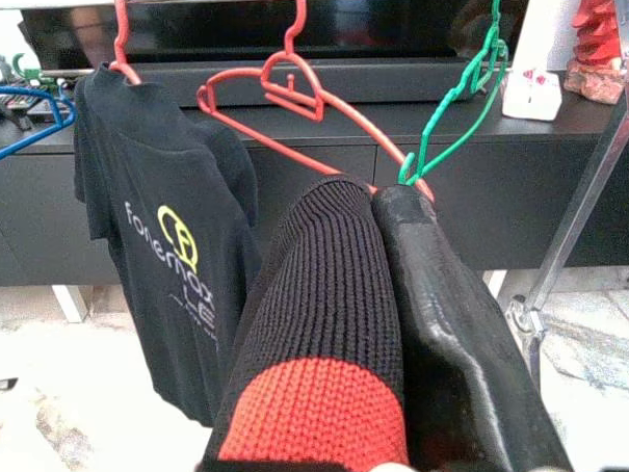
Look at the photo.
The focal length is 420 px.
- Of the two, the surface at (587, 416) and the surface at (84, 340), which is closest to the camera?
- the surface at (587, 416)
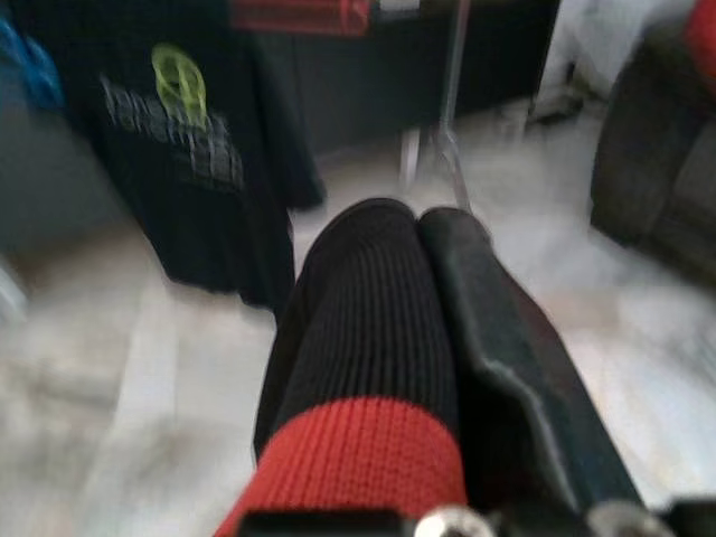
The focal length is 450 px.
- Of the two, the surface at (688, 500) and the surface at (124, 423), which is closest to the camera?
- the surface at (688, 500)
